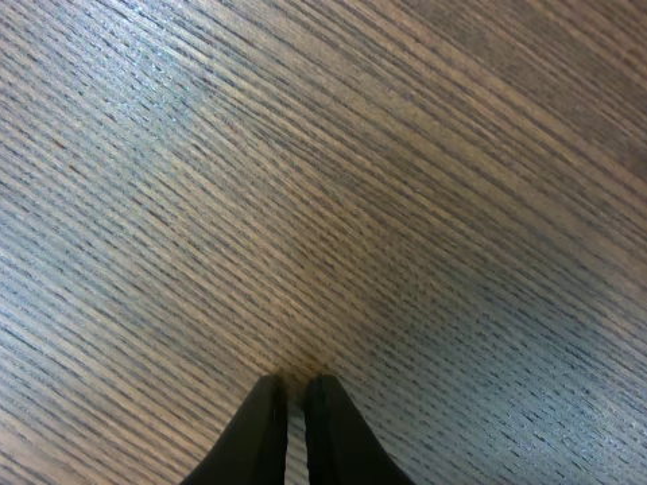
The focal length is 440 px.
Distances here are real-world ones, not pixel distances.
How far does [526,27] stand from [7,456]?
14.7 cm

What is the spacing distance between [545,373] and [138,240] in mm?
96

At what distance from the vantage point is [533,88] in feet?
0.30

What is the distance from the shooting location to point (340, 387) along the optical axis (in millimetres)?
84

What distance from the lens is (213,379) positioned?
0.10 meters

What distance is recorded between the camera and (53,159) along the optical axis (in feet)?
0.29

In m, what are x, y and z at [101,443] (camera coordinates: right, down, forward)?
(-0.051, 0.047, 0.098)

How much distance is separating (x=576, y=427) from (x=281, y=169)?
0.302 ft

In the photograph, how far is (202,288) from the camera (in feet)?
0.31

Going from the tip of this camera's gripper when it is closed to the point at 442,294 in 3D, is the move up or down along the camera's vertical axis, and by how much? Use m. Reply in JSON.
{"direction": "up", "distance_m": 0.022}

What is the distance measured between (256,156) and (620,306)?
0.09 meters

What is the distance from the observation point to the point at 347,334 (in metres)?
0.10

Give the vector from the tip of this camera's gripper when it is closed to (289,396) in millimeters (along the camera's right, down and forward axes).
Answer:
(-2, 1, 4)

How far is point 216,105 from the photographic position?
0.09 metres

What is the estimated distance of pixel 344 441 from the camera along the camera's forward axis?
0.07 metres

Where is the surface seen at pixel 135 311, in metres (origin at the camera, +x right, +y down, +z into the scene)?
(-0.041, 0.015, 0.094)

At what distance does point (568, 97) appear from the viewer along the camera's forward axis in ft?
0.30

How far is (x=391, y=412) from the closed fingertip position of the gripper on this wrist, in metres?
0.02

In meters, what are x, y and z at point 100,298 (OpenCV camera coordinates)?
(-0.049, 0.012, 0.093)

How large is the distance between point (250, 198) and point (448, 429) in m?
0.07

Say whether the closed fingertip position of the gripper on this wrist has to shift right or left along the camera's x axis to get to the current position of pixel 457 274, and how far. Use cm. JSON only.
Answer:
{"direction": "right", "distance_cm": 3.5}

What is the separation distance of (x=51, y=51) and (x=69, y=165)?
0.073ft
